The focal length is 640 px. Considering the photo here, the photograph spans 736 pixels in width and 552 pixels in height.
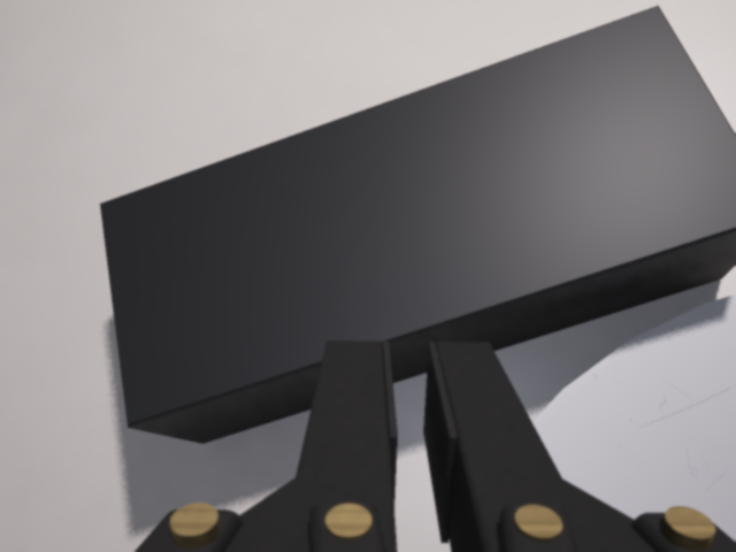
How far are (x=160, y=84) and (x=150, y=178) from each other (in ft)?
0.138

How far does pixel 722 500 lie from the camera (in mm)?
161

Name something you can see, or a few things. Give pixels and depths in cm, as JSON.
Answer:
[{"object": "box", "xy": [423, 228], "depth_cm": 16.0}]

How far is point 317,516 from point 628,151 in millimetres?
128

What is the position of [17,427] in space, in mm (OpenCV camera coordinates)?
(-117, 51, 213)

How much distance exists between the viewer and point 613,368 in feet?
0.553

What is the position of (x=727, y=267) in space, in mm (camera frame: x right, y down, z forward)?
(98, -2, 174)

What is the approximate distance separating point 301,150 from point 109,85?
0.126 metres

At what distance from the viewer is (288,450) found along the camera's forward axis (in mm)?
193

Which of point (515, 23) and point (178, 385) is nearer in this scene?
point (178, 385)

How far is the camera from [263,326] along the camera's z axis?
0.159 meters

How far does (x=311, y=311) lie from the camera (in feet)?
0.519

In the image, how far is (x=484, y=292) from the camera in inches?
5.96

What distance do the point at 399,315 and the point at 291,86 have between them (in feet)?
0.405

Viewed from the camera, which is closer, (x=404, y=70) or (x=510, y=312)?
(x=510, y=312)

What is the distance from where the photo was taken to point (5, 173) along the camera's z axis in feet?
0.826

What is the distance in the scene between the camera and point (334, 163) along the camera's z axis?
17.1 cm
